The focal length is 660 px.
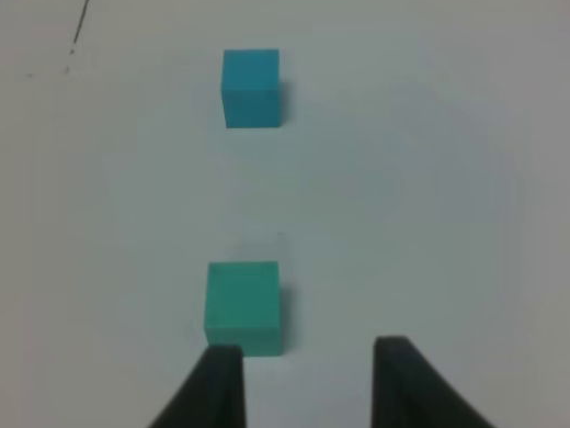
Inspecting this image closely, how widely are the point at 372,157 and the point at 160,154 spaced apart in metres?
0.151

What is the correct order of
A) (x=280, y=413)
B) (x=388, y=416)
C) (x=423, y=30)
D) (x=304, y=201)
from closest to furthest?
(x=388, y=416)
(x=280, y=413)
(x=304, y=201)
(x=423, y=30)

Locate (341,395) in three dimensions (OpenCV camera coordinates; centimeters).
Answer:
(3.1, 9.9, 36.1)

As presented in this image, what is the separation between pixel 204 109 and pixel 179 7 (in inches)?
5.15

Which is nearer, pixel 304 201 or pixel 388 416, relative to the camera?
pixel 388 416

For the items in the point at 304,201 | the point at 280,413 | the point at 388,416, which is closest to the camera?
the point at 388,416

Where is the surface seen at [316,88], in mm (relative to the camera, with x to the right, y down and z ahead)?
(24, -97, 512)

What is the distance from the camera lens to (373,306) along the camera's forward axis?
1.294 ft

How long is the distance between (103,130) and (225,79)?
103mm

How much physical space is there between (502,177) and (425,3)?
199mm

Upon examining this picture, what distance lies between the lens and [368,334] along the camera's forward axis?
0.384 metres

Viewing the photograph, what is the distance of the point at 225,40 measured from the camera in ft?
1.800

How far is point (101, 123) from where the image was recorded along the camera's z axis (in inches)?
19.33

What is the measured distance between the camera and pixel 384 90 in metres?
0.509

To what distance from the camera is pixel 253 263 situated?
368mm

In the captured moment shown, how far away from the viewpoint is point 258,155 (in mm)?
470

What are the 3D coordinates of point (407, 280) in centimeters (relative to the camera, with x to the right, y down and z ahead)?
(7.5, 4.0, 40.5)

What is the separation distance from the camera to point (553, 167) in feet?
1.508

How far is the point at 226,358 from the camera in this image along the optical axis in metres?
0.108

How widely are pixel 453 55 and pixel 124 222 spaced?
29.1 centimetres

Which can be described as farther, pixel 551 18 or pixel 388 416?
pixel 551 18

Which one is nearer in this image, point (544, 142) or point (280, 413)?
point (280, 413)

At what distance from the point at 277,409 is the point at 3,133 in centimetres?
29.1
